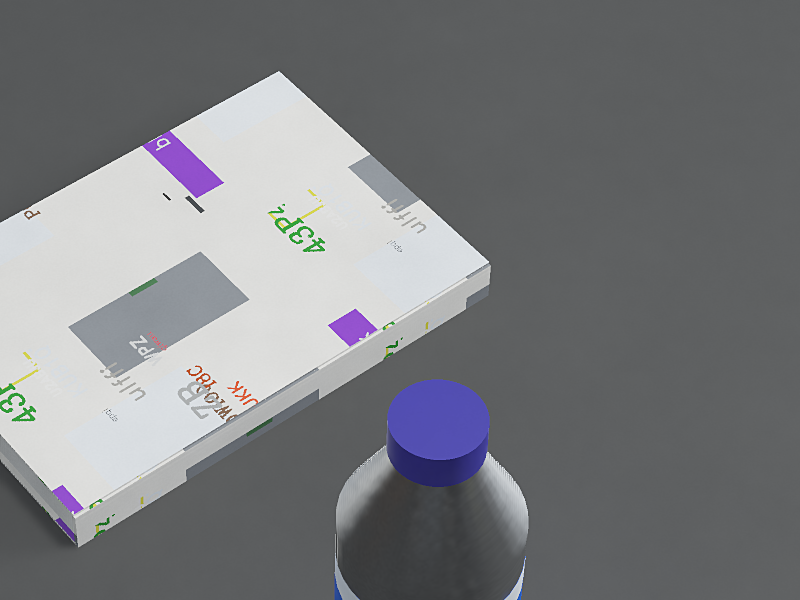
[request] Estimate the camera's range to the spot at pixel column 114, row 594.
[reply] Approx. 942 millimetres.
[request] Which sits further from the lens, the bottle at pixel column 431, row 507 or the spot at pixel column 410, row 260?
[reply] The spot at pixel column 410, row 260.
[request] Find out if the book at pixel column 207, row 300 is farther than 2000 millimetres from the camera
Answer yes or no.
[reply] No.
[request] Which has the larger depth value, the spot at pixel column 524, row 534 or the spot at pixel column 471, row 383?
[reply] The spot at pixel column 471, row 383.
